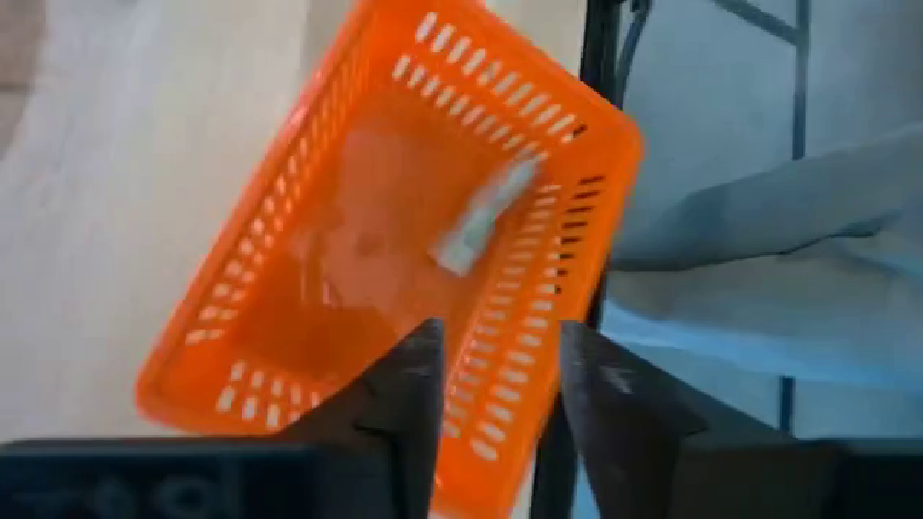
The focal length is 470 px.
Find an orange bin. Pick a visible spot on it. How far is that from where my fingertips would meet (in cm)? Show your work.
Where the fingertips would meet: pixel (507, 345), depth ≈ 11.0 cm
Orange bin: pixel (437, 100), depth ≈ 19.5 cm
Ahead = object depth - fingertip depth = 19.5 - 11.0 = 8.5 cm
Right of the fingertips ≈ -2.1 cm
Down from the fingertips ≈ -8.7 cm
Total distance = sqrt(ahead^2 + right^2 + down^2) = sqrt(8.5^2 + (-2.1)^2 + (-8.7)^2) = 12.3 cm
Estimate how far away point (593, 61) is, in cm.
24.5
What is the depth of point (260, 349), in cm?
17.2
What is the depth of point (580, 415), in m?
0.093
